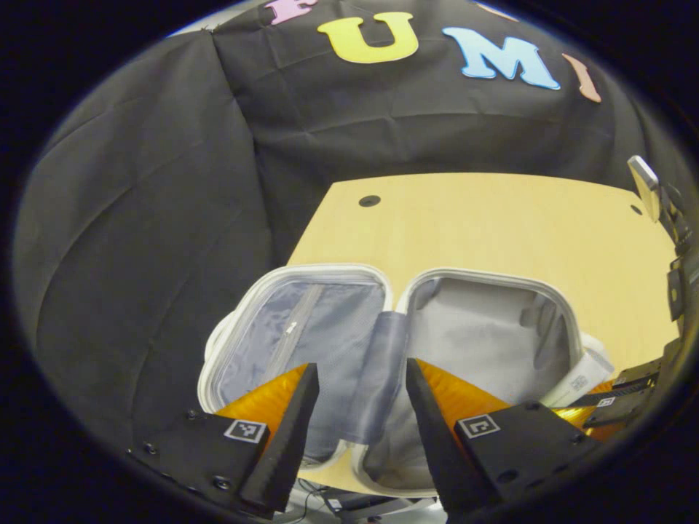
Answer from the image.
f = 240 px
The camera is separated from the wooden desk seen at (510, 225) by 16.3 inches.
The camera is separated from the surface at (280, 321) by 13.5 inches.
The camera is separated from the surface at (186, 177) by 24.8 inches.
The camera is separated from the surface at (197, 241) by 28.2 inches.
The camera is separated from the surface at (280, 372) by 11.1 inches.
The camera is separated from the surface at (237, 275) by 36.6 inches.
